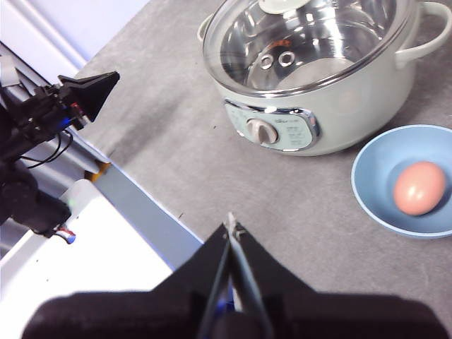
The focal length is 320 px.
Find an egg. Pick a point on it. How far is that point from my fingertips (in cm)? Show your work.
Where the fingertips would meet: at (231, 229), depth ≈ 13.4 cm
Egg: at (419, 188), depth ≈ 31.8 cm
Forward = object depth - fingertip depth = 31.8 - 13.4 = 18.4 cm
Right of the fingertips ≈ 18.7 cm
Down from the fingertips ≈ -0.5 cm
Total distance = √(forward² + right² + down²) = √(18.4² + 18.7² + (-0.5)²) = 26.2 cm
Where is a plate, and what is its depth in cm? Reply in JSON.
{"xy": [378, 194], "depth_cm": 35.3}
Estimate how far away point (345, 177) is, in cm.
39.2
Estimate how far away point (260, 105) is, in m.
0.339
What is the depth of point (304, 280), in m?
0.349
